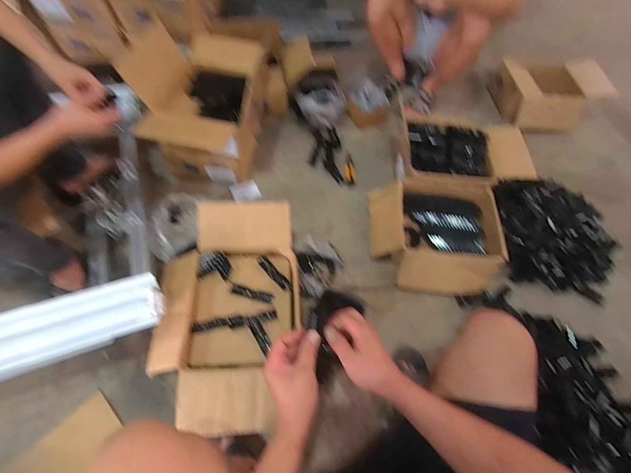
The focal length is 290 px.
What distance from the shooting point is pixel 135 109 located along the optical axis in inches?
40.45

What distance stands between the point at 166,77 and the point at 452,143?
1083mm

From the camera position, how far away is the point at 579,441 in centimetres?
67.6

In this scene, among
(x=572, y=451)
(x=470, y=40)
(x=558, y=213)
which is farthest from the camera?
(x=470, y=40)

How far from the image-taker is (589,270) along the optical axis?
967mm

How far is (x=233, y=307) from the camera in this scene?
0.81 m

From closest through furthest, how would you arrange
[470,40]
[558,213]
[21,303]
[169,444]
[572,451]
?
[169,444] < [572,451] < [21,303] < [558,213] < [470,40]

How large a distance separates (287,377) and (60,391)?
71.8 centimetres

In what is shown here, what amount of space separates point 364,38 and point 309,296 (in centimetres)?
161.6

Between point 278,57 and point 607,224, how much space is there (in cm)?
166.8

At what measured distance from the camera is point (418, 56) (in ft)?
4.54

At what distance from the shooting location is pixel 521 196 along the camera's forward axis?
3.348ft

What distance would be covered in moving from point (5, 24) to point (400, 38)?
130.3cm

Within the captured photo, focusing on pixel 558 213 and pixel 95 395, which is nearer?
pixel 95 395

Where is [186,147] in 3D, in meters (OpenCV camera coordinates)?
(-0.444, -0.308, 0.999)

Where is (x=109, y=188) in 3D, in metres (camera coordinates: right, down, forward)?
(-0.742, -0.173, 1.041)

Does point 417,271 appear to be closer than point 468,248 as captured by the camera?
Yes

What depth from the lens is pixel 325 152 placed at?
119.3 cm

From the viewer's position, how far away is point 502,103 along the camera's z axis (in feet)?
4.73

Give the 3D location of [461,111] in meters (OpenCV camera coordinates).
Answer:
(0.745, -0.637, 1.476)

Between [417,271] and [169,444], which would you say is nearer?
[169,444]

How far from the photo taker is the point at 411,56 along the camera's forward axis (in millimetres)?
1388

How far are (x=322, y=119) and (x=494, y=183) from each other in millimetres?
727
